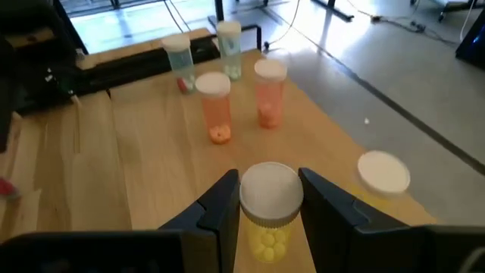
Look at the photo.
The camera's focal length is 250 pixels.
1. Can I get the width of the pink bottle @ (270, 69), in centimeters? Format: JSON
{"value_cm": 2.2}
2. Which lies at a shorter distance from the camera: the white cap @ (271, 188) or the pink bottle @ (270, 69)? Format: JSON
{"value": "white cap"}
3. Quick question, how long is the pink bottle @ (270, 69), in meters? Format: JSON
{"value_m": 0.064}
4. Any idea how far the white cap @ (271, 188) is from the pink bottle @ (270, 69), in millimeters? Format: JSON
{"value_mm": 128}
